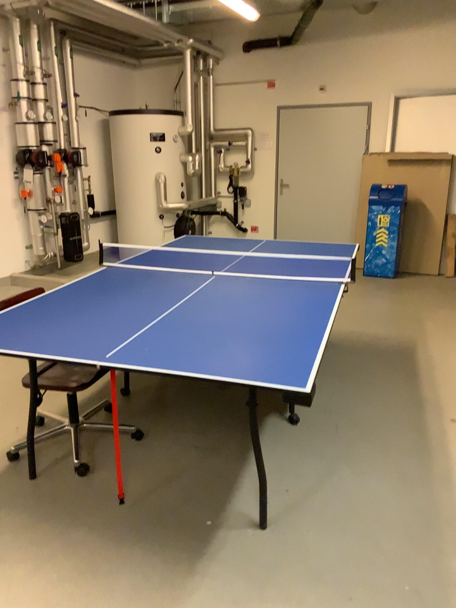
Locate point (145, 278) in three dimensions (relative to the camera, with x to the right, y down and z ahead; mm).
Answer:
(-474, -112, 2914)

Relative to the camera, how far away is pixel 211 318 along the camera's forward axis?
2232 millimetres

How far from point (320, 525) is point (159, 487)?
732 millimetres

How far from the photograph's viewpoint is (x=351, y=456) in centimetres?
251

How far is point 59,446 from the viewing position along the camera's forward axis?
2656 millimetres

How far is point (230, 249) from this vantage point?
10.1ft

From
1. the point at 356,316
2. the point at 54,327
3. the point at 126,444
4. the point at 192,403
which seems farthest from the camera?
the point at 356,316

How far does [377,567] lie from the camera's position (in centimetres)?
184

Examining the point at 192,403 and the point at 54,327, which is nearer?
the point at 54,327

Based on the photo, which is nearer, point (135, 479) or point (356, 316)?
point (135, 479)

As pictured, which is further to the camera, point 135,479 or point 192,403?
point 192,403

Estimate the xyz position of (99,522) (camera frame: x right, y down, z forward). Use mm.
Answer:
(-525, 928, 2080)

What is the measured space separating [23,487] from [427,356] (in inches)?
110

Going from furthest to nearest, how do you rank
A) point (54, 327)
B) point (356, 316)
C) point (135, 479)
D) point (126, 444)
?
point (356, 316), point (126, 444), point (135, 479), point (54, 327)

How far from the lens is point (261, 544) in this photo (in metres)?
1.95

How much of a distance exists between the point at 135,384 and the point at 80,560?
1.47 meters

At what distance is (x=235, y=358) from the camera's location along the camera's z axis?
71.3 inches

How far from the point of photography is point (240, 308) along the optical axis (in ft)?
7.75

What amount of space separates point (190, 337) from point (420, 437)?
1472 mm

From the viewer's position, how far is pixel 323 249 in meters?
3.44

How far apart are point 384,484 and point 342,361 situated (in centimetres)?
138

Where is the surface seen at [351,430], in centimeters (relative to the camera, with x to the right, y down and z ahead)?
(68, 72, 275)

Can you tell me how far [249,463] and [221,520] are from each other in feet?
1.39
